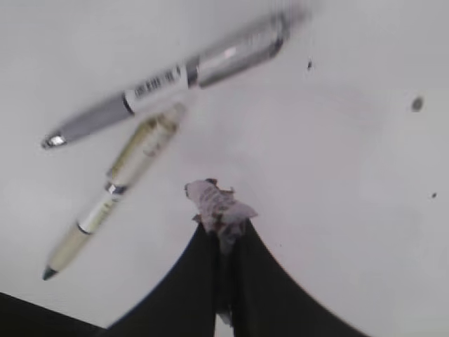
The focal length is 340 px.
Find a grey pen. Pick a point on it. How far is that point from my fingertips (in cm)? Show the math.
Where the fingertips would meet: pixel (222, 227), depth ~ 12.1 cm
Grey pen: pixel (257, 43), depth ~ 15.9 cm
Forward = object depth - fingertip depth = 15.9 - 12.1 = 3.8 cm
Right of the fingertips ~ 1.6 cm
Down from the fingertips ~ -7.7 cm
Total distance = sqrt(forward**2 + right**2 + down**2) = sqrt(3.8**2 + 1.6**2 + (-7.7)**2) = 8.7 cm
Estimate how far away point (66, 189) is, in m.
0.207
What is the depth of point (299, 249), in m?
0.224
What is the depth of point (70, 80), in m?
0.177
